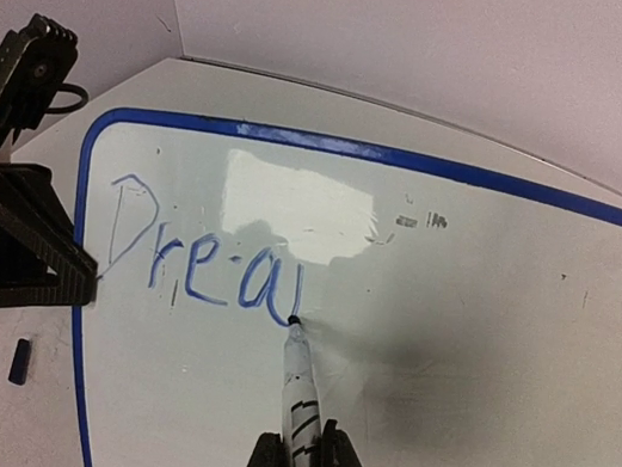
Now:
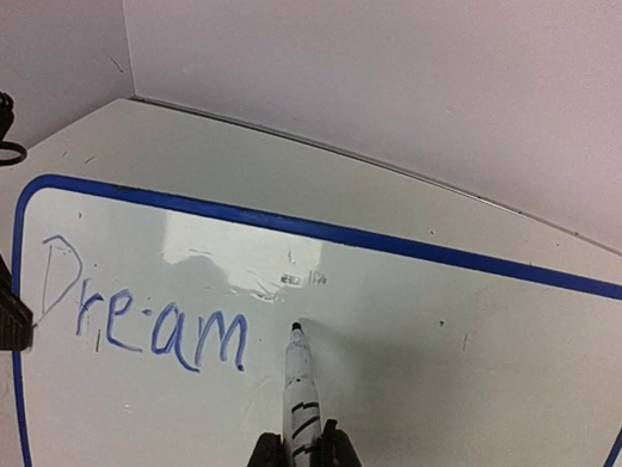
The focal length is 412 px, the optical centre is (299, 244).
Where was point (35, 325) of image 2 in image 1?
[100, 277]
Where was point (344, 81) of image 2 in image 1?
[405, 38]
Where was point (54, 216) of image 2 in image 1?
[127, 154]
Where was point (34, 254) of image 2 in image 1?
[101, 197]
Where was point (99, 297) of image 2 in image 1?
[178, 244]
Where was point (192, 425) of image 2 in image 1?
[280, 388]
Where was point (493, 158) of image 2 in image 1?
[558, 121]
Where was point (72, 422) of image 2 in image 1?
[137, 385]
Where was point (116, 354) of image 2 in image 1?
[195, 307]
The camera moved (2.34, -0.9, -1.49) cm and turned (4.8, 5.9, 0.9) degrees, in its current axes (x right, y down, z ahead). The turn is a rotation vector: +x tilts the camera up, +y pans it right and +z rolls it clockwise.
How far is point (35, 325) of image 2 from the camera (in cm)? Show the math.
Match in image 1: (100, 277)
Lens distortion: too large to triangulate
Depth by eye ≈ 16.2 cm
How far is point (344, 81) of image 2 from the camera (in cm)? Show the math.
Match in image 1: (405, 38)
Lens distortion: too large to triangulate
Depth by eye ≈ 55.1 cm
